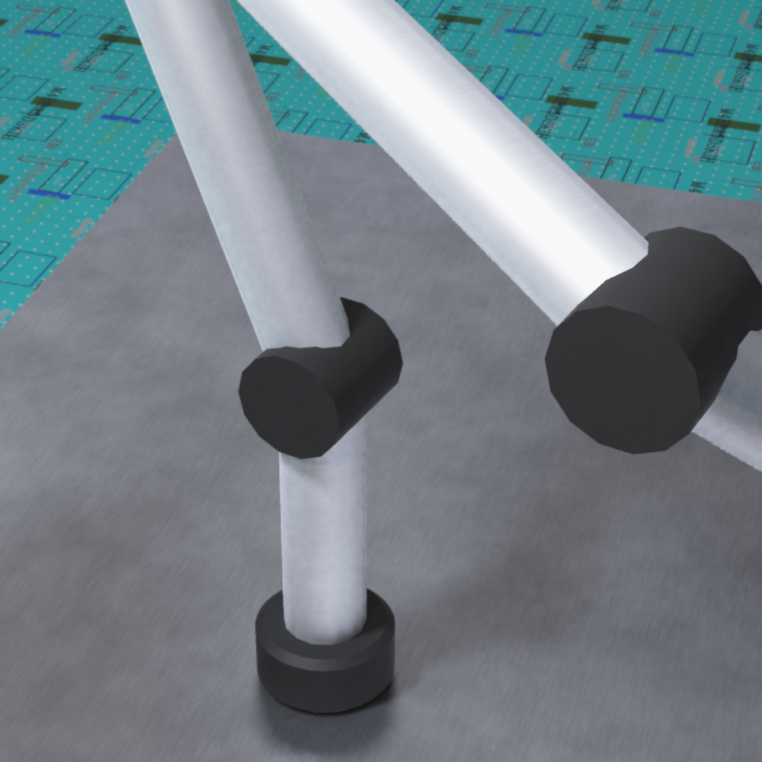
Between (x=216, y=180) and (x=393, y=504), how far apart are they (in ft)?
1.059

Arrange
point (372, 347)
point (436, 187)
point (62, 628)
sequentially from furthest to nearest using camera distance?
point (62, 628) > point (372, 347) > point (436, 187)

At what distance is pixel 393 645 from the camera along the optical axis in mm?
1001

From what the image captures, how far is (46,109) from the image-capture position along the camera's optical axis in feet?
10.841

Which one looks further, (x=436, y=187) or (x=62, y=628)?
(x=62, y=628)

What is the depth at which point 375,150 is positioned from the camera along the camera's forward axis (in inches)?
59.16

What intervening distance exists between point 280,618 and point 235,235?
222 mm

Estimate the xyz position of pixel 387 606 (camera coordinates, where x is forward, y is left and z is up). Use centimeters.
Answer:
(101.2, -0.3, -11.4)

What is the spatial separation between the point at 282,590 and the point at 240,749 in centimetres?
8.7

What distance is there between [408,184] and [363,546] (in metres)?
0.538

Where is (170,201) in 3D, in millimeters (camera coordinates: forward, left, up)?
(1435, 151, 129)

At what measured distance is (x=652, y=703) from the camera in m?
1.001

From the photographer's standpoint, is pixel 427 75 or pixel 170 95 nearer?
pixel 427 75

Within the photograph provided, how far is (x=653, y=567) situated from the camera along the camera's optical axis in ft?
3.578

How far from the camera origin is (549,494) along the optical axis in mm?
1146

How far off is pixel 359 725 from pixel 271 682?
0.160ft

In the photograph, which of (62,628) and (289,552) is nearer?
(289,552)

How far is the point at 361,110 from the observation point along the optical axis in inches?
27.90

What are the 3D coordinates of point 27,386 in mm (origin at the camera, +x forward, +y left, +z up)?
(1235, 219, -4)

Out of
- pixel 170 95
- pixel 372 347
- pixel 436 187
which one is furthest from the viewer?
pixel 372 347

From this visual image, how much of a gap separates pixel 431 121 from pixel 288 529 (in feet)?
1.045

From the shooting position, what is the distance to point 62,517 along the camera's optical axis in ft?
3.691

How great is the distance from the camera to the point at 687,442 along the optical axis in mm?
1189
